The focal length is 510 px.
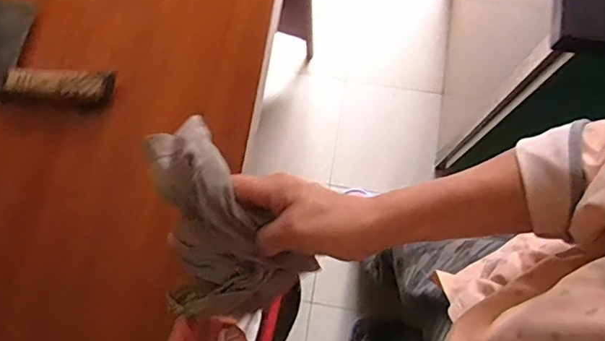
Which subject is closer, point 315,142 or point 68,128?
point 68,128

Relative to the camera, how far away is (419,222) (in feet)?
1.172

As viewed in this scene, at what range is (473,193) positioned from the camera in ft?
1.164

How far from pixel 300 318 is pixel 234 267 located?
89.1cm

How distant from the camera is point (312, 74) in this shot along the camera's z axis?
1365mm

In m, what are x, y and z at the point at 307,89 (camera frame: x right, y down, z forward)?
(0.013, -0.219, 1.360)

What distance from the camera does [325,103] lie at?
1372 mm

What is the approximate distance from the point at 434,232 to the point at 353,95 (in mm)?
1052

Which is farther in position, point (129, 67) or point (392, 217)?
point (129, 67)

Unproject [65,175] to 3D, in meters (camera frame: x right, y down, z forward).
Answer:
(-0.261, 0.005, 0.555)

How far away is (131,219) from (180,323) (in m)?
0.198

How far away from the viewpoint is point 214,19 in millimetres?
585

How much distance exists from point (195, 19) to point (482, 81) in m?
1.206

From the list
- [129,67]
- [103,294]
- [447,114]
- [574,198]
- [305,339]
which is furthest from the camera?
[447,114]

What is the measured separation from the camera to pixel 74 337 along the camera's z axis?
511mm

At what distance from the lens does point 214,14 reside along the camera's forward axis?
23.10 inches

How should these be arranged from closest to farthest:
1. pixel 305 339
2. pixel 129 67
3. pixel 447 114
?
pixel 129 67
pixel 305 339
pixel 447 114

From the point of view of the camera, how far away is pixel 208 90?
1.884 feet

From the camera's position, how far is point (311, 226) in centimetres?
33.3

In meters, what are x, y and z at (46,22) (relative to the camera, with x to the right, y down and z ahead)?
(-0.300, -0.174, 0.588)

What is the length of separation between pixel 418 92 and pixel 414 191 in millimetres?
1092

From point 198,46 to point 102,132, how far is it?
0.145 m

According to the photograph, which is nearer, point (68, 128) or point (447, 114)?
point (68, 128)
